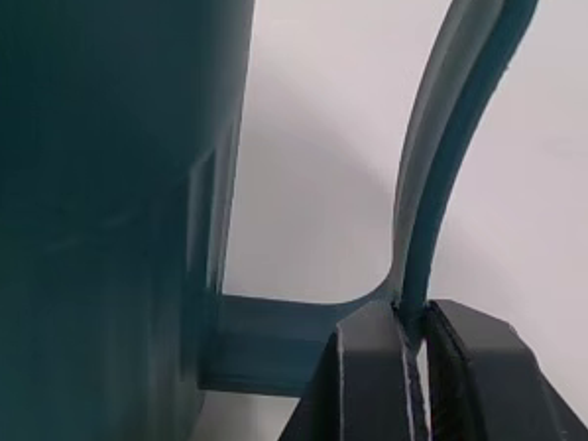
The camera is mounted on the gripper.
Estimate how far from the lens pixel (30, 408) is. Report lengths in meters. The camera is 0.085m from pixel (30, 408).
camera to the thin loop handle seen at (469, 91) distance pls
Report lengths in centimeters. Depth: 7.6cm.
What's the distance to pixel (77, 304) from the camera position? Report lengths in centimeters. It's roughly 7.9cm from the lens.
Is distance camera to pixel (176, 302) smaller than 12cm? Yes.
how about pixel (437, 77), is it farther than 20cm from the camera No.
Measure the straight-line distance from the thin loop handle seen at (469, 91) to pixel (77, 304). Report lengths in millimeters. ~44mm
